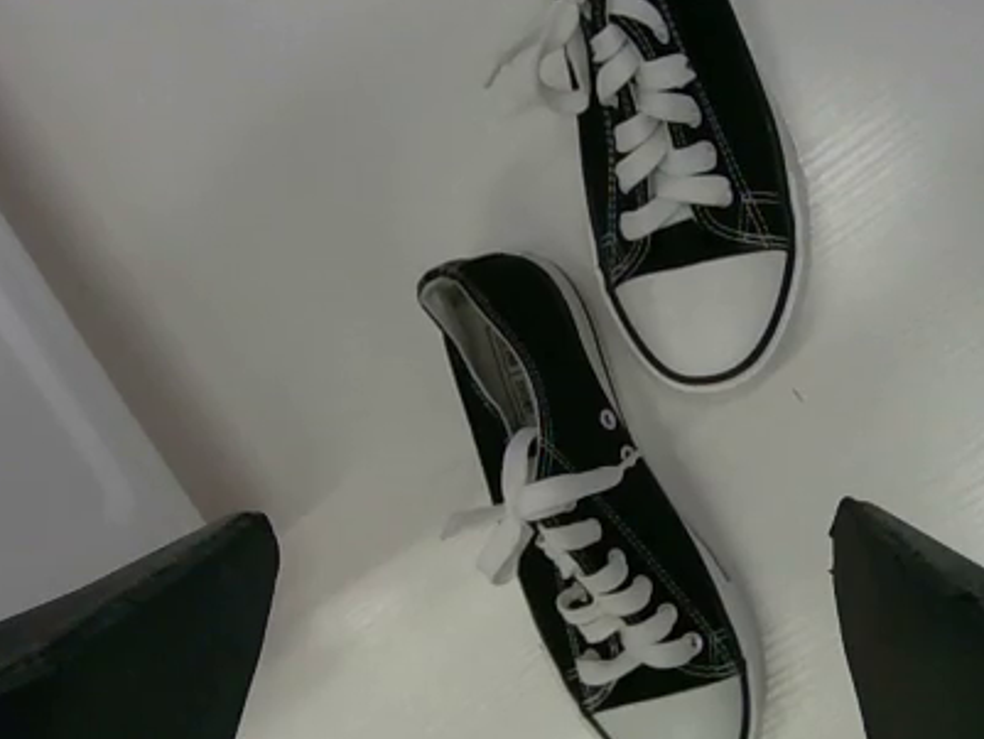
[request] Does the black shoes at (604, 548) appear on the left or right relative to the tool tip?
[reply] right
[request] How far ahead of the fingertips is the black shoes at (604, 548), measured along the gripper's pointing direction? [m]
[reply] roughly 0.126 metres
